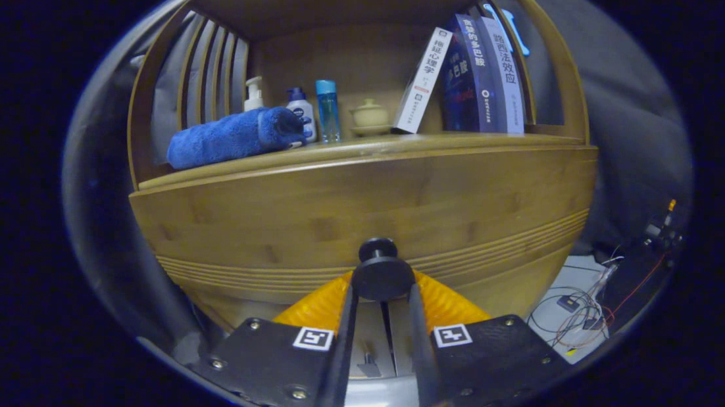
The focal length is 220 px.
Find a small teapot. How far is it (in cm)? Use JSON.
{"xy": [370, 115], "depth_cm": 36.6}
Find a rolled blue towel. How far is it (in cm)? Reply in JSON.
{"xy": [233, 135], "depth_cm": 17.5}
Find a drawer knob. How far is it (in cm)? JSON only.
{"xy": [381, 273], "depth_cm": 11.7}
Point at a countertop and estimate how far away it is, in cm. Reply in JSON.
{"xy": [456, 141], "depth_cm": 14.4}
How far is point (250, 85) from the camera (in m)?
0.329
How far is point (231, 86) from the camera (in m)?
0.313
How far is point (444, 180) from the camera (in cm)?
14.1
